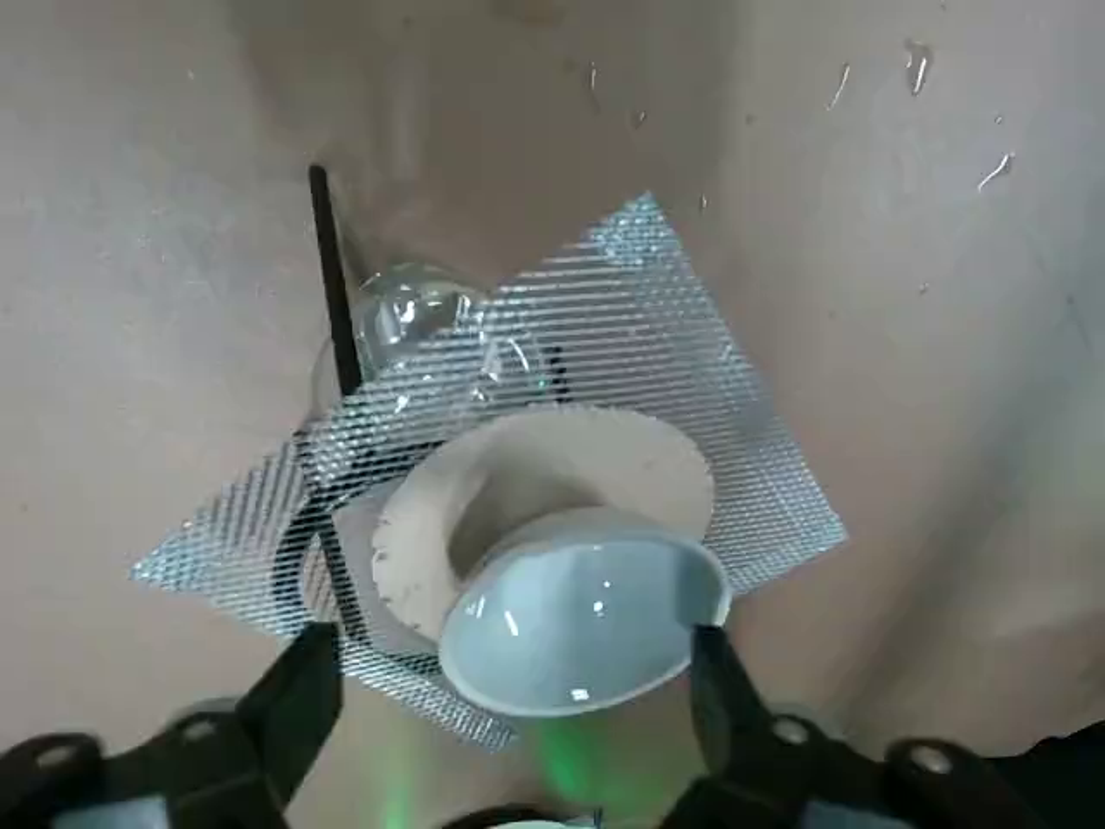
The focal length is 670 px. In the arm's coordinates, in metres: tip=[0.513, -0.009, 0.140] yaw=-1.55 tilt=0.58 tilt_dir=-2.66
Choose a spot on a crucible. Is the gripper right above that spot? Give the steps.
Crucible: at (579, 622)
Going straight down, the gripper lands at: (520, 641)
Offset right in the image ≈ 0.012 m
Offset up in the image ≈ 0.011 m
Image right, in the arm's axes = (cos(yaw), sin(yaw)) = (cos(-1.55), sin(-1.55)) = (0.021, -1.000)
Image up, in the arm's axes = (-sin(yaw), cos(yaw)) = (1.000, 0.021)
Move = offset right * image right + offset up * image up = 0.012 * (0.021, -1.000) + 0.011 * (1.000, 0.021) = (0.011, -0.012) m
Target = tip + move = (0.513, -0.009) + (0.011, -0.012) = (0.524, -0.021) m
Distance to move = sqrt(0.011^2 + (-0.012)^2) = 0.016 m
Lined up (within 0.02 m)? 0.016 < 0.02, so yes
